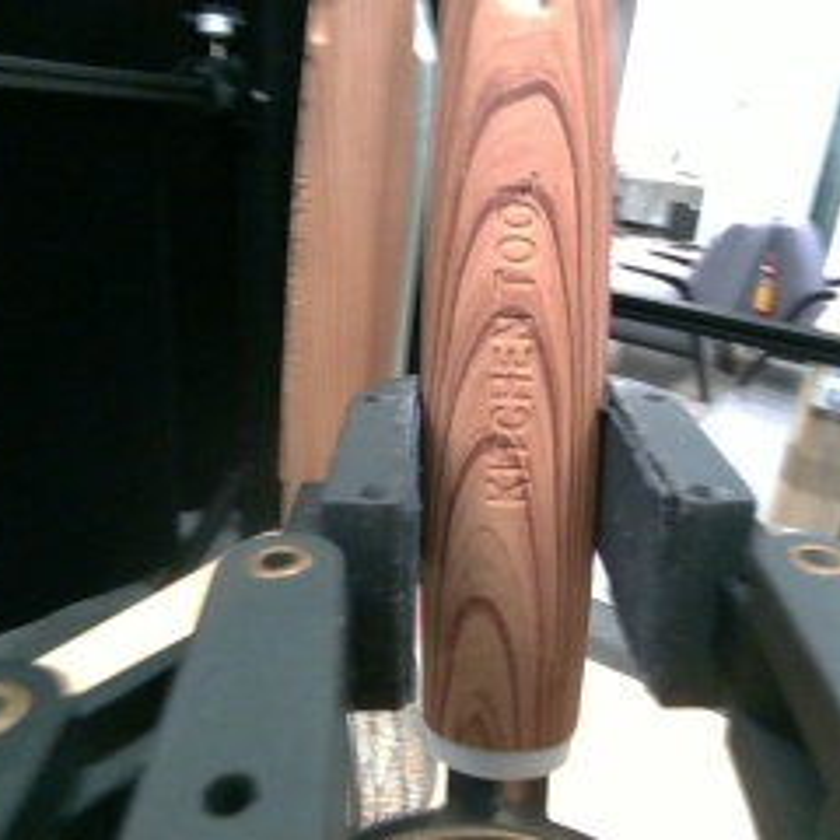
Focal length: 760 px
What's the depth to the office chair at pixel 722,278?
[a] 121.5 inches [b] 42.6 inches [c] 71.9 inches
a
